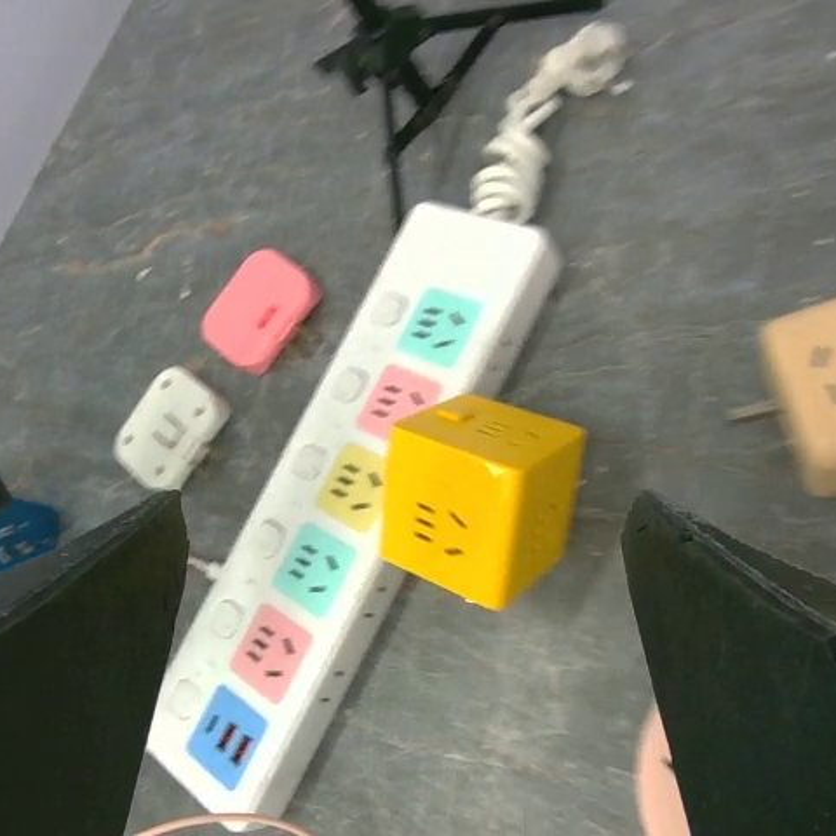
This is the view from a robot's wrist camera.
To bring the pink cube adapter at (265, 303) to the round pink socket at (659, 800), should the robot move it toward the left or the right side of the image?

right

Compared to the pink cube adapter, is the yellow cube at (479, 457) more to the left or to the right in this photo?

right

Is the pink cube adapter more than 1 inch in width? Write 1 for yes and 0 for no.

1

In this wrist-camera image, is the yellow cube at (479, 457) closer to the camera than the pink cube adapter or farther from it?

closer

Fingers open to 4.5 inches. Is the yellow cube at (479, 457) too wide for them? Write 1 for yes and 0 for no.

0

quick depth q: does the round pink socket need to go farther from the cam or closer to the cam to get to the pink cube adapter?

farther

